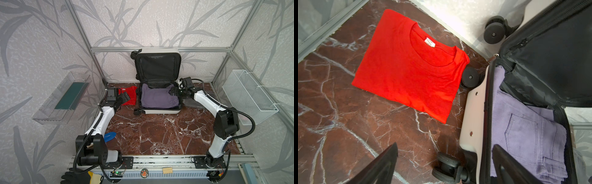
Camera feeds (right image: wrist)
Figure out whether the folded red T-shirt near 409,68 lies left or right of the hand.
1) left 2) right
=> 1
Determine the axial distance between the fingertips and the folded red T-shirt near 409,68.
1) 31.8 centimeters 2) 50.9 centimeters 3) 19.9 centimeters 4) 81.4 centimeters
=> 3
